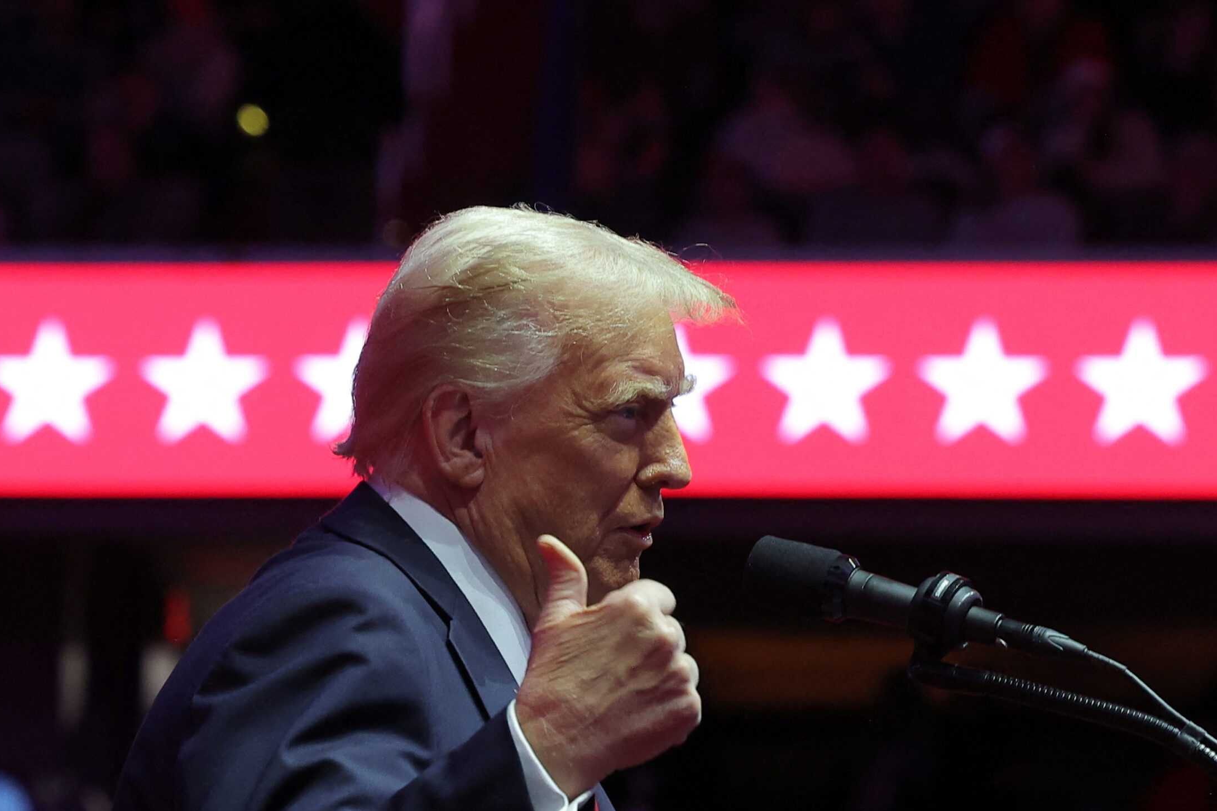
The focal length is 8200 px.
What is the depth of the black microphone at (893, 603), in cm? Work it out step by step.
Edges: (745, 564), (1084, 649)
True span across the line of sight ≈ 22.6 cm
Span in pixels = √((1084 − 745)² + (649 − 564)²) = 349 px
Distance = focal length × true span / span in pixels = 8200 × 22.6 / 349 = 531.0 cm
